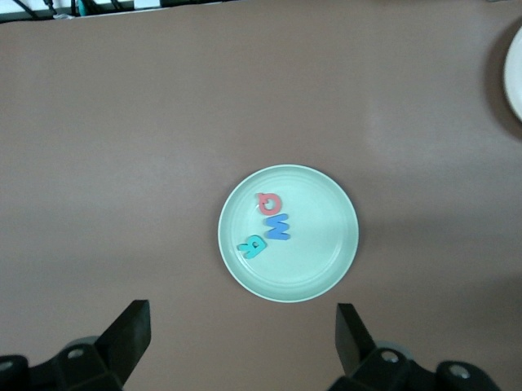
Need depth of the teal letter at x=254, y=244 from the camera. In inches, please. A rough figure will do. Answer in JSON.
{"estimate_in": 19}
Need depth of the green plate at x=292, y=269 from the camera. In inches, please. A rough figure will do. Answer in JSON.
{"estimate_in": 19}
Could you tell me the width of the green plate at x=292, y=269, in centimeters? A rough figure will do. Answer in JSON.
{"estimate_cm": 20}
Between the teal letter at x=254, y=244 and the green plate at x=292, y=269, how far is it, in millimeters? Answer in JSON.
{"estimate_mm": 67}
